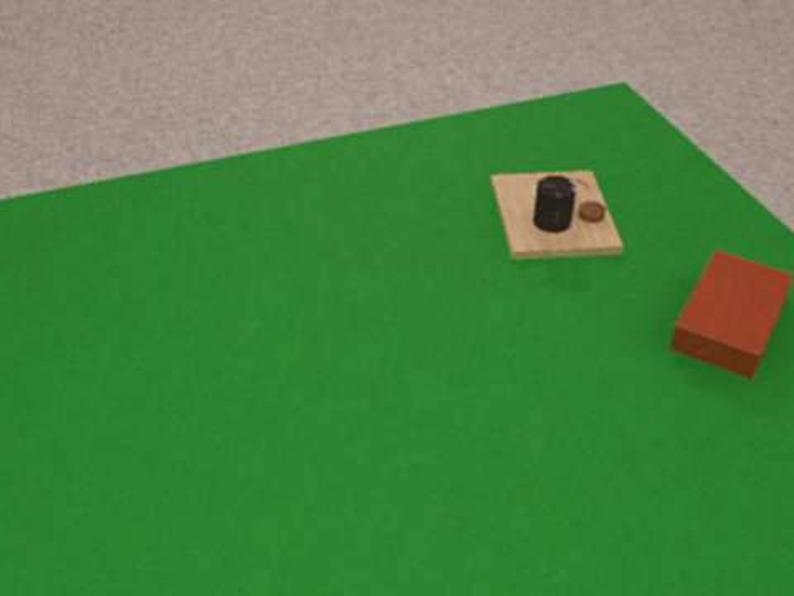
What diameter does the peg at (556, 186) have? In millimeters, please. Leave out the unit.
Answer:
46
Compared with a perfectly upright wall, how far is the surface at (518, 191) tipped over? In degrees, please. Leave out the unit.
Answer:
90
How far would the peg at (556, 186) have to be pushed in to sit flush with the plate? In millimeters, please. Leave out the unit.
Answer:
51
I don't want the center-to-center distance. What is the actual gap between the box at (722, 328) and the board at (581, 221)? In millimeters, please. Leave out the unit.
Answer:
98
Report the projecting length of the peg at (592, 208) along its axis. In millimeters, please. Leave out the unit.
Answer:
10
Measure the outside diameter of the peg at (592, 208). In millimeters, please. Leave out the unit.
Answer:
32
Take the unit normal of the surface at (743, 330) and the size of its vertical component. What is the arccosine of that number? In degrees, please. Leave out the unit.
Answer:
0
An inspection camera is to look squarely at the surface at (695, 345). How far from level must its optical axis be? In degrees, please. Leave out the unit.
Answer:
0
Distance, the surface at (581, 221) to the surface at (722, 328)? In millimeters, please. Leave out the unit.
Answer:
240
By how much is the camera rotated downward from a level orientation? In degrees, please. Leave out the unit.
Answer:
41
